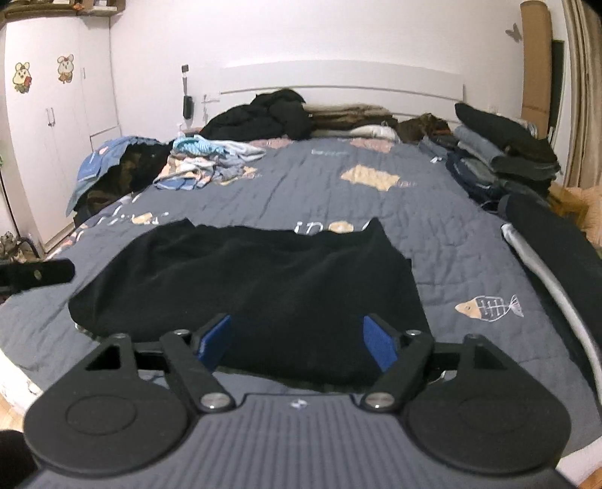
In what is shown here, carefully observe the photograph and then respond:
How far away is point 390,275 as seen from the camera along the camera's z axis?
40.4cm

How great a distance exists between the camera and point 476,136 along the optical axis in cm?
71.6

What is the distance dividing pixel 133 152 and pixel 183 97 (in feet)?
3.24

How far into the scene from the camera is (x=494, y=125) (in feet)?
2.12

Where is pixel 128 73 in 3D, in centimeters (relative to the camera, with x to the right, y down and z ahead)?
(-149.3, -156.9, 174.0)

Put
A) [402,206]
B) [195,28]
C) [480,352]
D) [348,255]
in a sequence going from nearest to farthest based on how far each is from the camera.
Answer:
[480,352], [348,255], [402,206], [195,28]

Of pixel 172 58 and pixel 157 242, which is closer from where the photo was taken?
pixel 157 242

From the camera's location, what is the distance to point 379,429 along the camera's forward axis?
46 millimetres

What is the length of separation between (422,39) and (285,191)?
161.3 centimetres

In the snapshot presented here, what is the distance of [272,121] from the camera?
1.48 meters

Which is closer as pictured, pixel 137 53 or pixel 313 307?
pixel 313 307

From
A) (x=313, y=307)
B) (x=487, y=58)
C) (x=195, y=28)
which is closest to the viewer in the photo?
(x=313, y=307)

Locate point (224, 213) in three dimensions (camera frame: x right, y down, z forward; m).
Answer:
(-0.194, -0.103, 0.715)

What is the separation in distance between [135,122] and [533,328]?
2.80 metres

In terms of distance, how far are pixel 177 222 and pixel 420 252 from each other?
1.731 ft

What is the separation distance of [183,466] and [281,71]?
6.635ft

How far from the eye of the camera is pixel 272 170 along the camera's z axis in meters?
1.01

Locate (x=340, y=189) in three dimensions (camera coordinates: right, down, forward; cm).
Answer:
(13.0, -19.5, 84.9)

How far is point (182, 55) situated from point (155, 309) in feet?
7.12

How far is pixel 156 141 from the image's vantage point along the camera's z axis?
134.2 cm

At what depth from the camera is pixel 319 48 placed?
4.974ft

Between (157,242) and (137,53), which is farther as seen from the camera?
(137,53)

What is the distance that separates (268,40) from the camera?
1.53m
